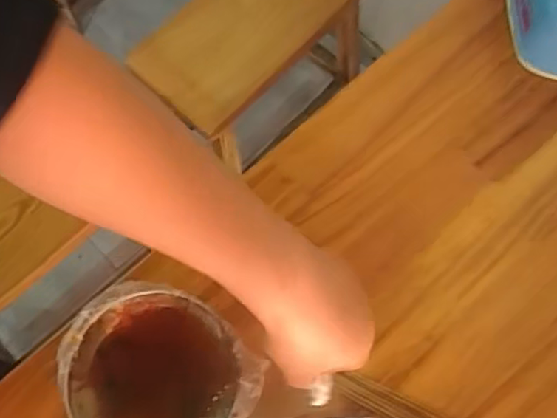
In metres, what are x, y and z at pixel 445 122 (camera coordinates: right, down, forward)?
(0.170, -0.087, 0.605)

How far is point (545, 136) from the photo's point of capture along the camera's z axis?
60.2cm

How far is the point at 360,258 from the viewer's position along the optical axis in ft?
1.850

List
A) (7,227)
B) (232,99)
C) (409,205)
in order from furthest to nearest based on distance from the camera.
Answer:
(232,99), (7,227), (409,205)

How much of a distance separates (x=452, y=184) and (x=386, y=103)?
10.6 centimetres

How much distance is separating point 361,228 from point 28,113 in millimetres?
338

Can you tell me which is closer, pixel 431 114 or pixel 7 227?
pixel 431 114

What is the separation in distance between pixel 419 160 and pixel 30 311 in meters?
1.022

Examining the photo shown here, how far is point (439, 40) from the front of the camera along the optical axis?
0.627 metres

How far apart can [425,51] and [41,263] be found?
0.616m

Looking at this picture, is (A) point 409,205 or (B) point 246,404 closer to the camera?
(B) point 246,404

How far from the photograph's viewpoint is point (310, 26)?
0.986 meters

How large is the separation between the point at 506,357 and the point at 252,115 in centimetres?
110.3

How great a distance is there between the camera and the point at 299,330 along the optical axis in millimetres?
378

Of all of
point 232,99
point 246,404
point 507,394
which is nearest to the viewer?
point 246,404

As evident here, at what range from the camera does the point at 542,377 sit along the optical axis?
1.732 feet

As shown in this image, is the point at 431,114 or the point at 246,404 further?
the point at 431,114

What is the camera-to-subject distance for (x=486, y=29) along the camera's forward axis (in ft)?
2.071

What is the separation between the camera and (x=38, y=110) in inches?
12.38

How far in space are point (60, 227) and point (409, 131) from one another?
0.553 metres

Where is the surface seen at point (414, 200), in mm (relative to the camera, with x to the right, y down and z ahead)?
(134, -8, 580)

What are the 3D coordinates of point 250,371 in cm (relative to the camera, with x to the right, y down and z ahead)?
(-2.2, 12.9, 46.7)

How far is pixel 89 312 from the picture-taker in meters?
0.476
